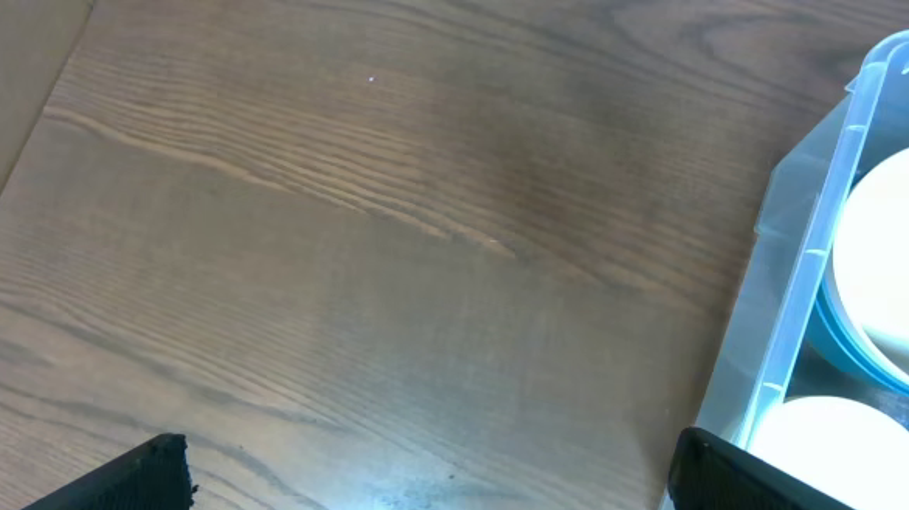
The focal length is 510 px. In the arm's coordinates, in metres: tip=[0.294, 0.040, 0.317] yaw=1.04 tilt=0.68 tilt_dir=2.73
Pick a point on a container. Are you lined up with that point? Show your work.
Container: pixel (861, 132)
Where the gripper would land if it went straight down: (455, 407)
Gap right in the image ≈ 0.230 m
Gap up in the image ≈ 0.155 m
Image right, in the arm's axes = (cos(yaw), sin(yaw)) = (cos(1.04), sin(1.04)) = (0.506, 0.862)
Image up, in the arm's axes = (-sin(yaw), cos(yaw)) = (-0.862, 0.506)
Move = gap right × image right + gap up × image up = 0.230 × (0.506, 0.862) + 0.155 × (-0.862, 0.506) = (-0.017, 0.277) m
New position = tip + move = (0.294, 0.040) + (-0.017, 0.277) = (0.277, 0.317) m
Length of the move = √((-0.017)² + 0.277²) = 0.278 m
Lined up (within 0.02 m)? 0.278 ≥ 0.02, so no
